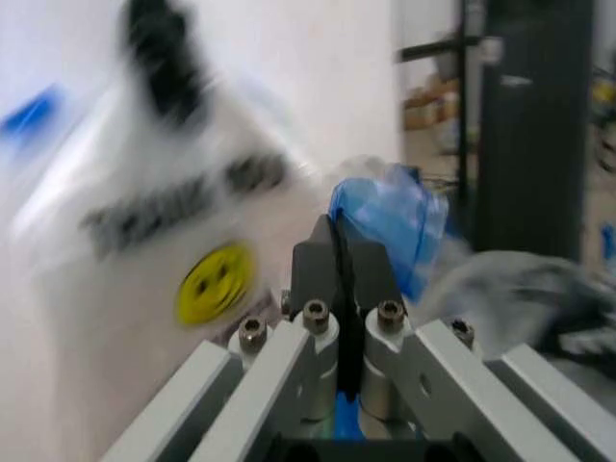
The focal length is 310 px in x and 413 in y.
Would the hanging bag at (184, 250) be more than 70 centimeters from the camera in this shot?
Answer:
no
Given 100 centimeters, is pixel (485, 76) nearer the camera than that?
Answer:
yes
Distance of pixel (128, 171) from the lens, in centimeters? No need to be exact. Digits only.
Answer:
30
